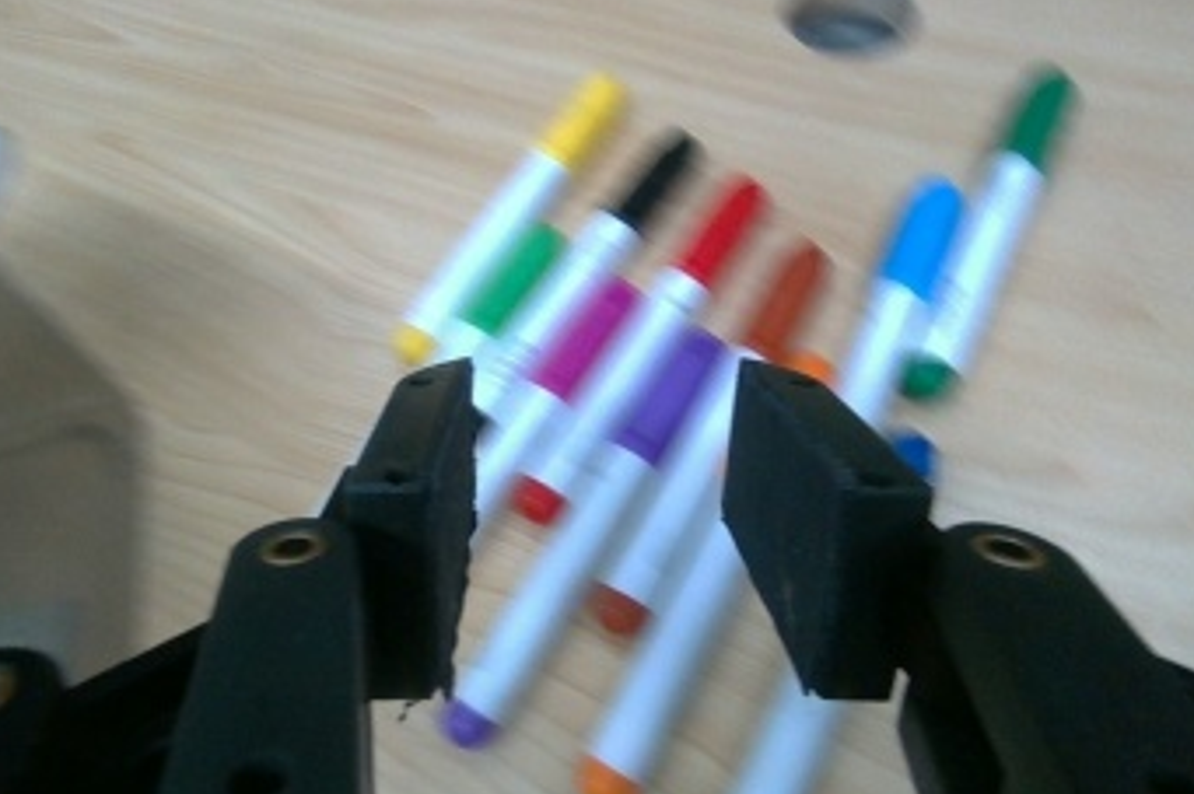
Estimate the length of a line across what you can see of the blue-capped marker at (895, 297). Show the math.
Actual span ≈ 1.6 cm
Opposite edges: (872, 288), (924, 308)
Span in pixels = sqrt((924 - 872)^2 + (308 - 288)^2) = 56 px
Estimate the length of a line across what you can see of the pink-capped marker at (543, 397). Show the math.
Actual span ≈ 1.7 cm
Opposite edges: (524, 383), (569, 415)
Span in pixels = sqrt((569 - 524)^2 + (415 - 383)^2) = 55 px
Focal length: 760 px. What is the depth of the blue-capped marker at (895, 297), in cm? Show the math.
Distance = focal length * actual span / span in pixels = 760 * 1.6 / 56 = 21.7 cm
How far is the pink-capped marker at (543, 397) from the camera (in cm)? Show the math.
Distance = focal length * actual span / span in pixels = 760 * 1.7 / 55 = 23.5 cm
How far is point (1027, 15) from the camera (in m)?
0.285
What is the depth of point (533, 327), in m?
0.239
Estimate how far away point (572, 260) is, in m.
0.249
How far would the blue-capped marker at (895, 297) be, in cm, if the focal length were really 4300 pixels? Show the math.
Distance = focal length * actual span / span in pixels = 4300 * 1.6 / 56 = 122.9 cm
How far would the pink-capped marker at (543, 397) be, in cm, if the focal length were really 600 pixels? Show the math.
Distance = focal length * actual span / span in pixels = 600 * 1.7 / 55 = 18.5 cm
